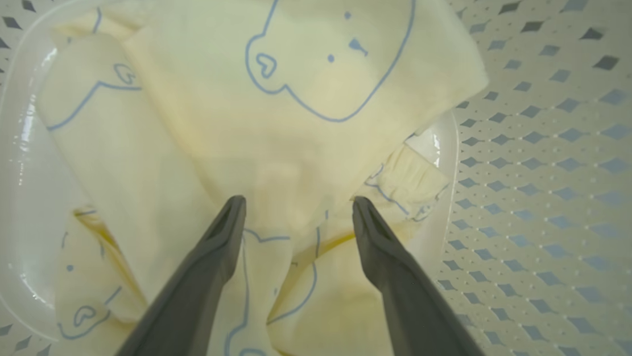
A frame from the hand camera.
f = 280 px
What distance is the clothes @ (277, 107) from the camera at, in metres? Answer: 0.126 m.
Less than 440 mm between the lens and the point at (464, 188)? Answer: Yep.
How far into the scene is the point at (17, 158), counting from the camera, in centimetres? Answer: 12.9 cm.
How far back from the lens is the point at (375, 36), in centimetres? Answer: 11.4 cm.
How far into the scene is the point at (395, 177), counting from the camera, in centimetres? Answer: 15.7 cm.
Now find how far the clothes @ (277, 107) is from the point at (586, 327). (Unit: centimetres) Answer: 15.6 cm.
